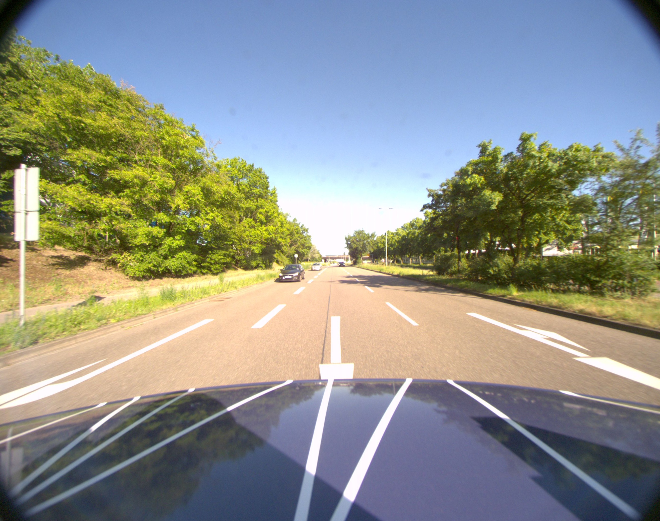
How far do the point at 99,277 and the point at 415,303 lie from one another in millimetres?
15175

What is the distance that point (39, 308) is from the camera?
7.58 m

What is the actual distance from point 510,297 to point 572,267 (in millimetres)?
2354

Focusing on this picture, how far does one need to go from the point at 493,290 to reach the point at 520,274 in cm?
125

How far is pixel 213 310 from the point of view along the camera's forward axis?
839cm

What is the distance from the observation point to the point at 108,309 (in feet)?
23.9

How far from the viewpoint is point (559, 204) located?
8458mm

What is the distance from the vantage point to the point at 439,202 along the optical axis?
1479cm

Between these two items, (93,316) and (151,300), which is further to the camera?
(151,300)

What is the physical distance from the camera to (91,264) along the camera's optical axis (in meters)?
12.5

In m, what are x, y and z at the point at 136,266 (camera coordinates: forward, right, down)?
(12.68, -10.67, 0.18)

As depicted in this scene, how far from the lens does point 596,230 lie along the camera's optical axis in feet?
23.9

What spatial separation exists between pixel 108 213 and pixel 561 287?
64.0 feet

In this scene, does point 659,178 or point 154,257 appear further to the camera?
point 154,257

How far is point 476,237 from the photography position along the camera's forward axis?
44.6 feet

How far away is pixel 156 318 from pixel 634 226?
13904mm

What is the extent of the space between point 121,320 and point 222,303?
3906 mm

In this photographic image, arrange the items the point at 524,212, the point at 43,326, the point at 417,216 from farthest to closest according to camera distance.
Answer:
the point at 417,216
the point at 524,212
the point at 43,326

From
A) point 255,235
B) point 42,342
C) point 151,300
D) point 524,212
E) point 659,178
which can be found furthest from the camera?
point 255,235

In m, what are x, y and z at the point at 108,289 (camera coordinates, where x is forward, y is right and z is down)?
(10.83, -10.40, 1.22)

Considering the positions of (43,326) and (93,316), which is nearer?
(43,326)

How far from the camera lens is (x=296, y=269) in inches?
785

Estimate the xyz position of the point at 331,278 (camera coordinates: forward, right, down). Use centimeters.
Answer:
(2219, -2, 147)
